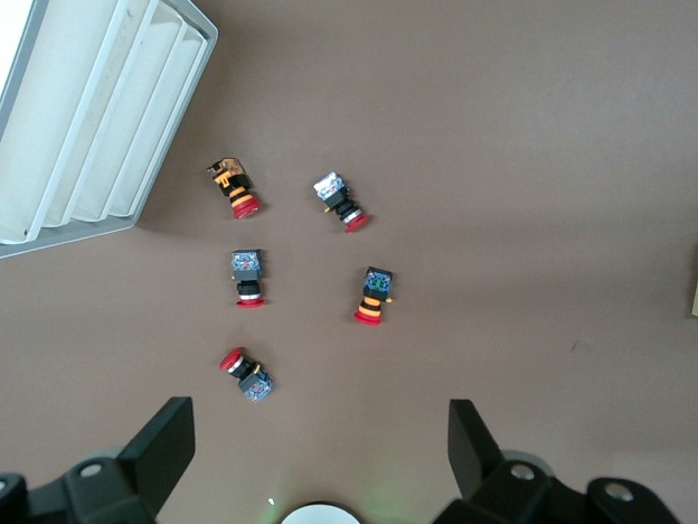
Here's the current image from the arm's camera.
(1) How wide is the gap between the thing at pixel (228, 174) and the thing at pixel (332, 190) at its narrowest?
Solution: approximately 7.7 cm
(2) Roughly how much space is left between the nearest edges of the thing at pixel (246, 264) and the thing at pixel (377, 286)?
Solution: approximately 12.8 cm
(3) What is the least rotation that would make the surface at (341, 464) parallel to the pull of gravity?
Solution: approximately 90 degrees
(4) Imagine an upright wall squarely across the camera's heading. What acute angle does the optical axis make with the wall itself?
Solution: approximately 12 degrees
